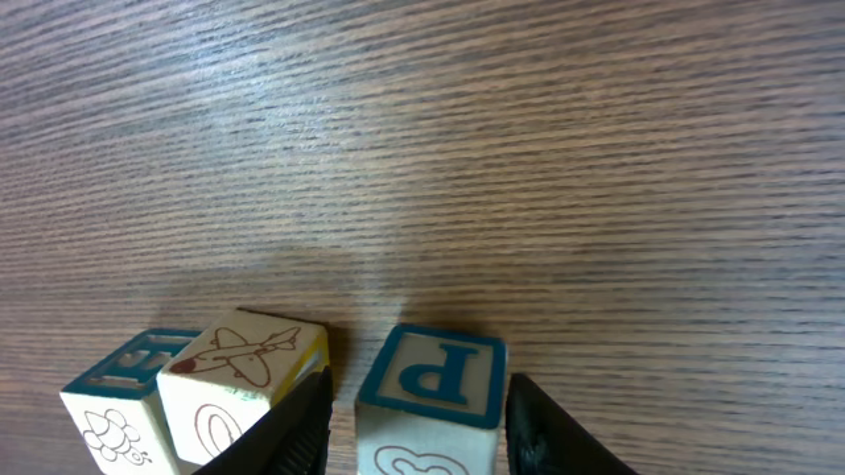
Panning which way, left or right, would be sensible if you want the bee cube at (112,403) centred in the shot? left
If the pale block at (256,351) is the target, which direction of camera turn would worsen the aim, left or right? right
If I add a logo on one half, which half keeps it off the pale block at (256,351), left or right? right
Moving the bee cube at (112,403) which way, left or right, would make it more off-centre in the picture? left
